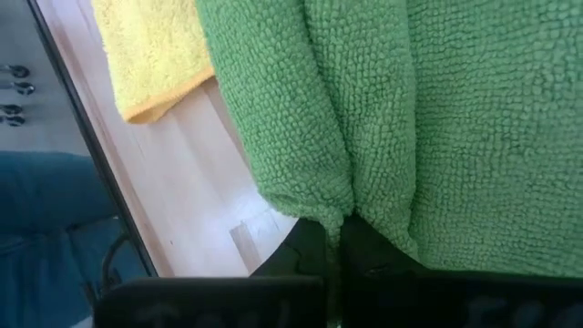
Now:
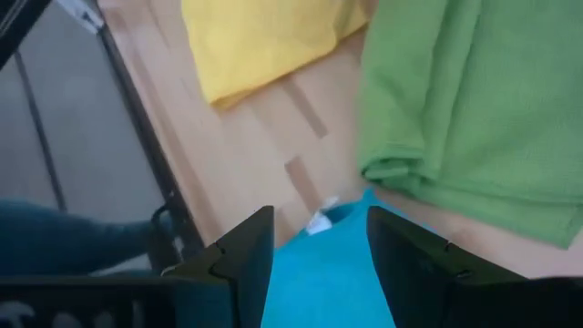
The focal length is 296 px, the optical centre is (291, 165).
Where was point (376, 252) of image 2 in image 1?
on the gripper
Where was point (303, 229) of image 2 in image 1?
hidden
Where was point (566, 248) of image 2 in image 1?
out of view
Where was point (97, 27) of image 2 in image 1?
out of view
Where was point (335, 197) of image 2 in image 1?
hidden
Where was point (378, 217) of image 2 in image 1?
on the gripper
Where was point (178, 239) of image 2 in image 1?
hidden
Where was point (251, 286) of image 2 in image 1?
on the gripper
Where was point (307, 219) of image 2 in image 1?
hidden
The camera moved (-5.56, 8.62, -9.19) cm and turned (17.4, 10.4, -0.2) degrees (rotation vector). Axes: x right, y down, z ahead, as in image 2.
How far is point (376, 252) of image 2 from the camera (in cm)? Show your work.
Match in image 1: it moves with the camera, so can't triangulate
Estimated depth ≈ 9.5 cm
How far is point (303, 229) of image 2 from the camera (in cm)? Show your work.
Match in image 1: hidden, so can't triangulate
Estimated depth ≈ 21.1 cm
